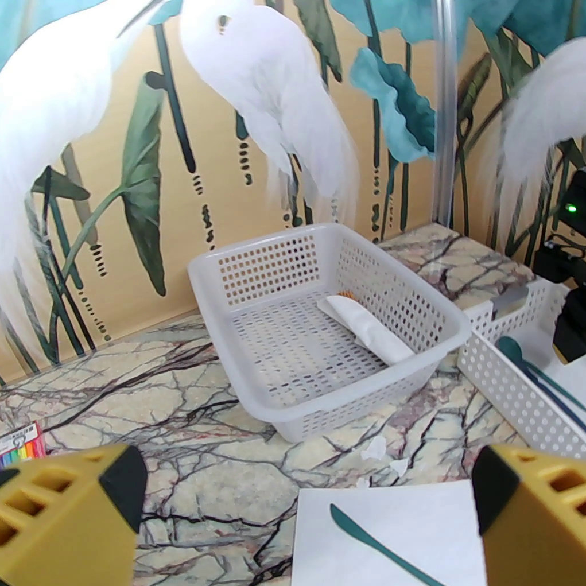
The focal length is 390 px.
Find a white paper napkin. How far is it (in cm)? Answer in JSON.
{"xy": [373, 335], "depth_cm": 49.5}
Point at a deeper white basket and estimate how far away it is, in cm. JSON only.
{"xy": [299, 372], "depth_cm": 49.3}
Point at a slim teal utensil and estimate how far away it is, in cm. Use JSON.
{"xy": [345, 523], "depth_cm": 31.2}
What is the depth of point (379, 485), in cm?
34.8
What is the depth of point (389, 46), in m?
0.644
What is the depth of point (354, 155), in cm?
71.5
